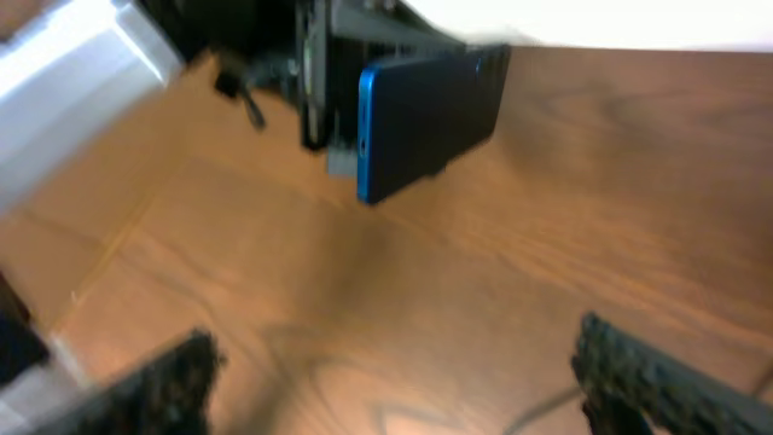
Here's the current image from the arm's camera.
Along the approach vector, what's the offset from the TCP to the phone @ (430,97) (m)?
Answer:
0.165 m.
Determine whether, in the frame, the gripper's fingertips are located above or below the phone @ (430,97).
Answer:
Below.
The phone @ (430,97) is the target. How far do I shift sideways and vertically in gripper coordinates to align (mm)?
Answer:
27 mm to the right, 39 mm up.
